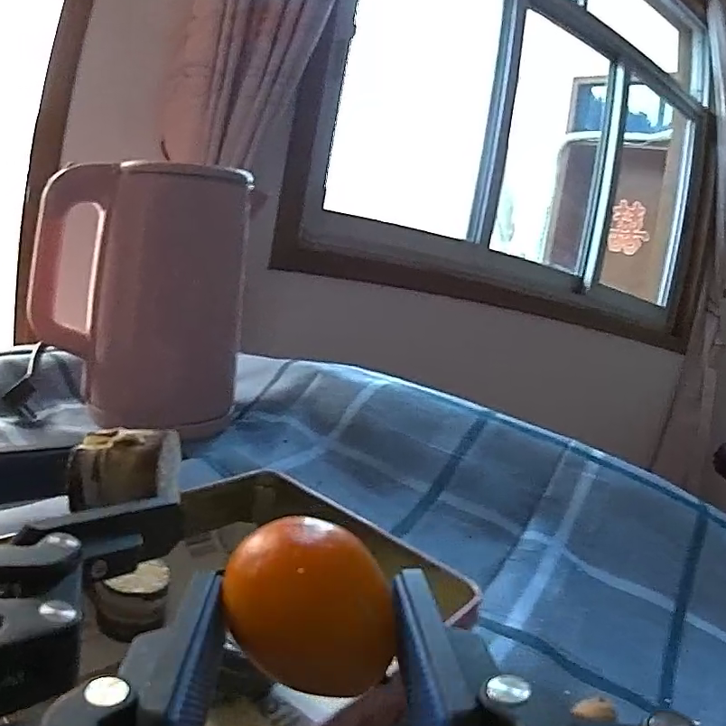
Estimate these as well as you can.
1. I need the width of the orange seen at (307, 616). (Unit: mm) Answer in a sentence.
The width of the orange seen at (307, 616) is 34 mm.
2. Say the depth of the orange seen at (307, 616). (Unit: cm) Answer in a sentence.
From the viewpoint of this photo, the orange seen at (307, 616) is 10.1 cm away.
